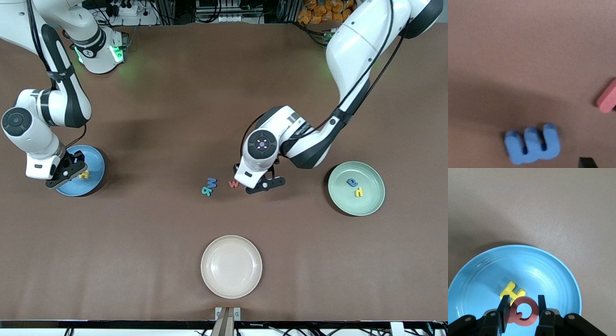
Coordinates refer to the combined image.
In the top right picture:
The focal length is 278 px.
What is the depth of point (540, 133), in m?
0.199
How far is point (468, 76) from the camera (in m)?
0.190
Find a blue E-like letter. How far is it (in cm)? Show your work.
Location: (532, 144)
Opposite edges: (506, 149), (559, 139)
Span in the image = sqrt((559 - 506)^2 + (149 - 139)^2) = 54 px
Real span ≈ 3.8 cm
Distance from the camera = focal length * real span / span in the image = 278 * 3.8 / 54 = 19.6 cm
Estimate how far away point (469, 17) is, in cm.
17.7
